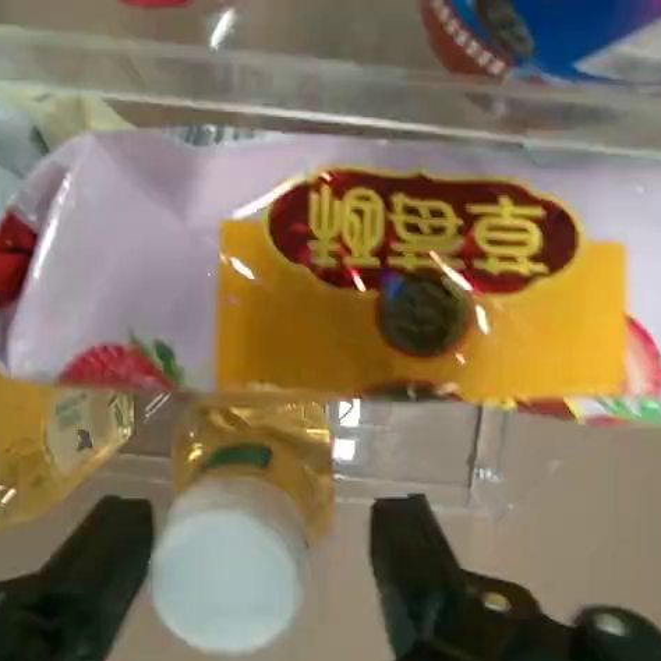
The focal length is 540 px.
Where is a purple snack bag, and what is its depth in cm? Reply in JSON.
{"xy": [423, 279], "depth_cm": 10.6}
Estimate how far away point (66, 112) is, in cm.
13.7
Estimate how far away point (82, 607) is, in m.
0.10
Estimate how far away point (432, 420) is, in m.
0.29
